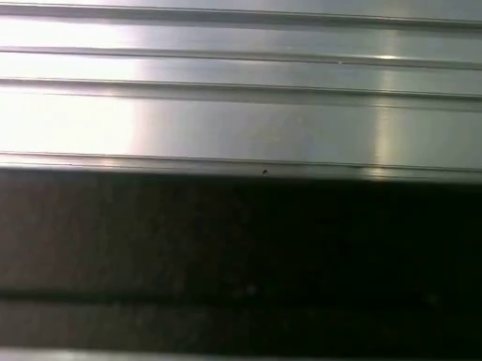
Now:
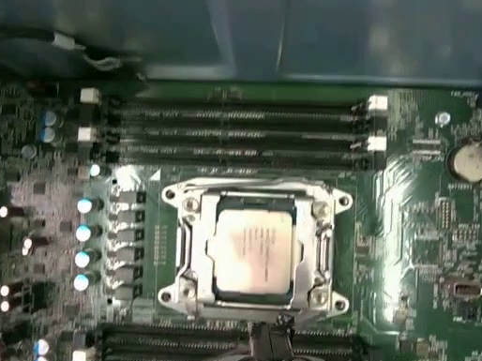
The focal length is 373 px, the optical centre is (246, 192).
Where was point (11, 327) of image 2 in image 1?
out of view
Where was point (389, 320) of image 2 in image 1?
out of view
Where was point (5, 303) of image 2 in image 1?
out of view
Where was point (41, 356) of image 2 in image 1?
out of view
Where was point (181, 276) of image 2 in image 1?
out of view
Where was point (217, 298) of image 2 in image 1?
out of view
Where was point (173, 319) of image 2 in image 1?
out of view
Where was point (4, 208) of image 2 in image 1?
out of view
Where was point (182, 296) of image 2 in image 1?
out of view
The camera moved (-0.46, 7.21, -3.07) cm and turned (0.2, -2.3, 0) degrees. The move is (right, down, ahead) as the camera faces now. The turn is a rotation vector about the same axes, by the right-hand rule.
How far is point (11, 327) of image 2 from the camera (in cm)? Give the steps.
Match in image 1: out of view, so can't triangulate
Estimated depth ≈ 19.8 cm
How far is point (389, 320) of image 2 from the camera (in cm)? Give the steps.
Match in image 1: out of view, so can't triangulate
Estimated depth ≈ 20.0 cm
